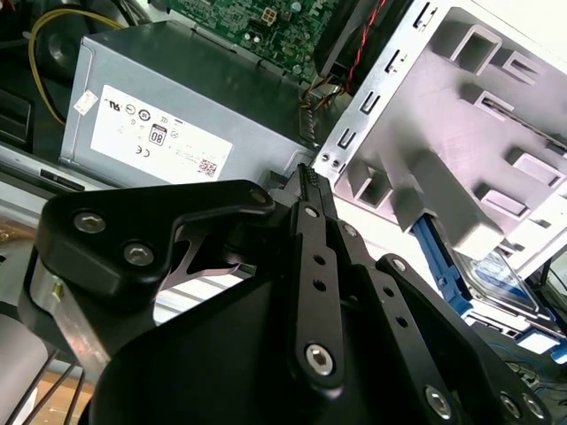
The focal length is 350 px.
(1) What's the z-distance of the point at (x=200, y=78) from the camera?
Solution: 214 mm.
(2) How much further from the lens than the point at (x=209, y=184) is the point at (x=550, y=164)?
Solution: 250 mm.
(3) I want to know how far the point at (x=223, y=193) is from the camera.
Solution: 108 mm.
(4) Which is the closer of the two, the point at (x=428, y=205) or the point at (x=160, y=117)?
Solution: The point at (x=160, y=117).
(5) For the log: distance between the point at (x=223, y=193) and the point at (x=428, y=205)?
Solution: 305 mm.
